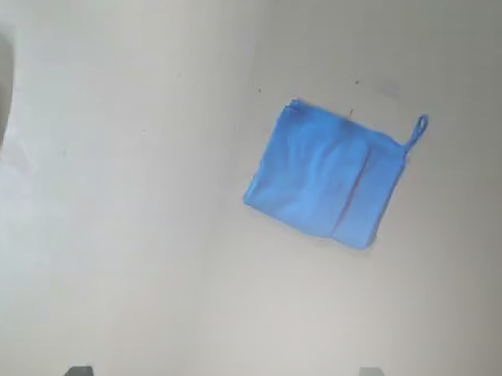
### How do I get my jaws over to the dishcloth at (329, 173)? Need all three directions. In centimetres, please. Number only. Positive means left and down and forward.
(-10.2, -5.9, 41.9)

